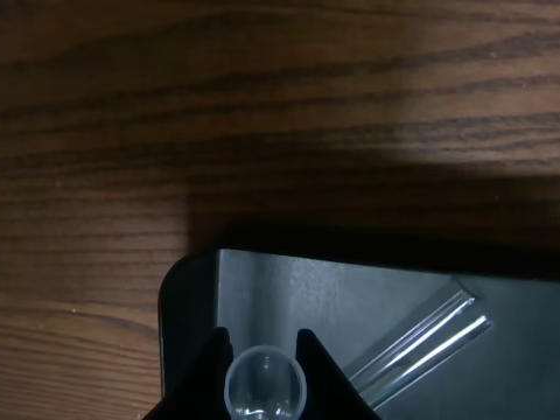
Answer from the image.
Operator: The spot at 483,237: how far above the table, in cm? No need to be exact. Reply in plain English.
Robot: Its height is 0 cm.
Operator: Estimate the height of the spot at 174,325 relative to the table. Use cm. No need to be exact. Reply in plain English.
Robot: Its height is 4 cm.
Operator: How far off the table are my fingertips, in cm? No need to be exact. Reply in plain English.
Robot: The drop is 6 cm.
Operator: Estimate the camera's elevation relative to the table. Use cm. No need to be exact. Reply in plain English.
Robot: It's 14 cm up.
